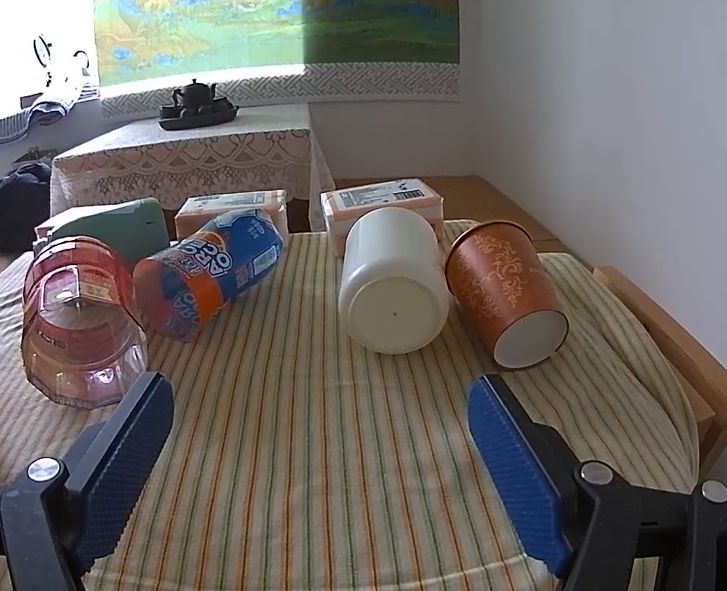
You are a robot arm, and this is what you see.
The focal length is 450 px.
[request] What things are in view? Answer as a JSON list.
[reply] ["pink transparent container", "blue tube", "white container", "orange-brown cup", "green object", "two boxes", "striped tablecloth", "lace tablecloth", "dark teapot on a tray", "wall hanging", "gripper fingers"]
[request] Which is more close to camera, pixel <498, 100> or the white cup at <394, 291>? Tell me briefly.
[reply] It's the white cup at <394, 291>.
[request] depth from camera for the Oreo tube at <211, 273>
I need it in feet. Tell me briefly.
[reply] 1.0 ft.
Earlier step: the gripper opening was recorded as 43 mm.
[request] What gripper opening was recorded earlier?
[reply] The recorded gripper opening was 43 mm.
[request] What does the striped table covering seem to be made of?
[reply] Woven fabric
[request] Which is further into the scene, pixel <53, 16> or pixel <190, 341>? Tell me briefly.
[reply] Pixel <53, 16> is further.
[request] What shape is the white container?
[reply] The white container is roughly cylindrical with rounded edges.
